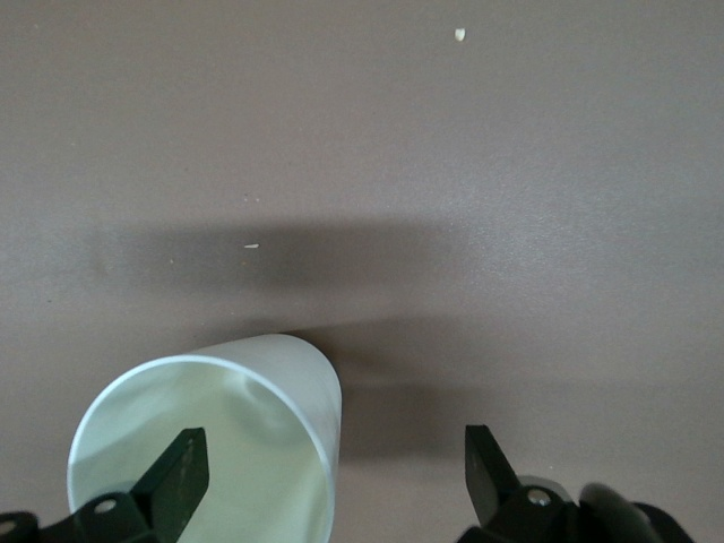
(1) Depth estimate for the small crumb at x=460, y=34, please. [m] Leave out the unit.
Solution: 0.183
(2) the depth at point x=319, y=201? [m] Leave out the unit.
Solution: 0.192
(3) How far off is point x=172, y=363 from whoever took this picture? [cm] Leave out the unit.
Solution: 13.1
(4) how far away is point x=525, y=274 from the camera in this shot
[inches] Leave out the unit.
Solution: 7.3
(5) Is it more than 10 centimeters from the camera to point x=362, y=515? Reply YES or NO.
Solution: YES
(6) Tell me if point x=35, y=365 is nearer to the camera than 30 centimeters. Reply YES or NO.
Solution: YES
